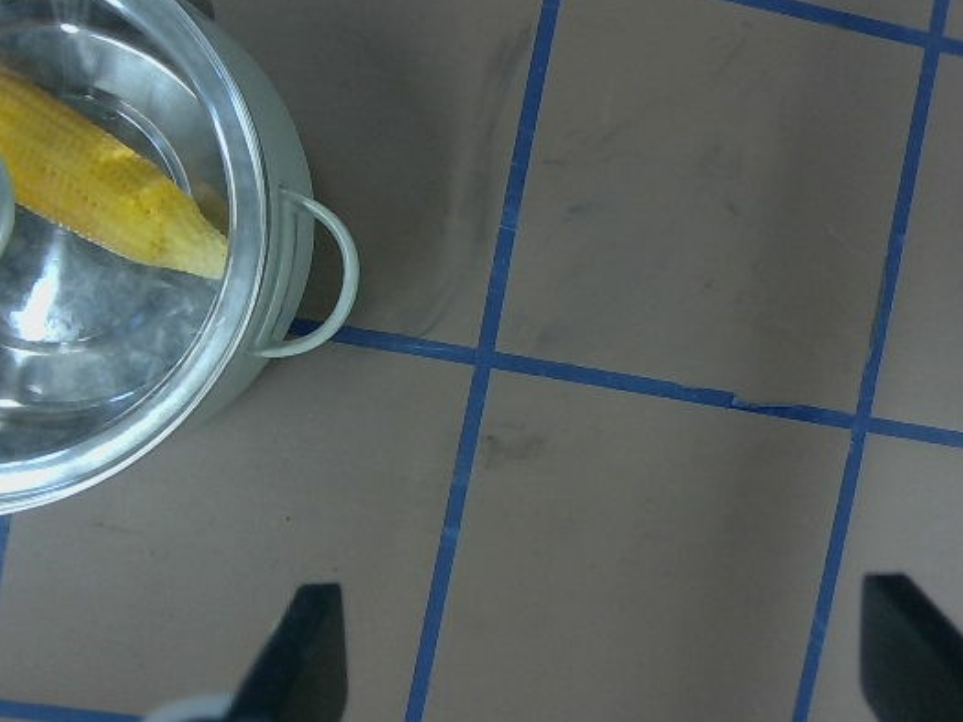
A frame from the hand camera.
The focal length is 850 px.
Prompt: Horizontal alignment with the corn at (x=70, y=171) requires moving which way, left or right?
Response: left

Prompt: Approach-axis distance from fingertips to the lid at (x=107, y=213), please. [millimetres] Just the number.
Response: 227

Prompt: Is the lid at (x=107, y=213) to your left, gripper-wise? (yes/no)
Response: yes

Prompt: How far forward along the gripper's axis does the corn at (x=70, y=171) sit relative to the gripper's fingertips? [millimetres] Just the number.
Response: 223

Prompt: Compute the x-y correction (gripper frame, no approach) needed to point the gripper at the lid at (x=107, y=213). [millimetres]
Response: 203 left and 69 up

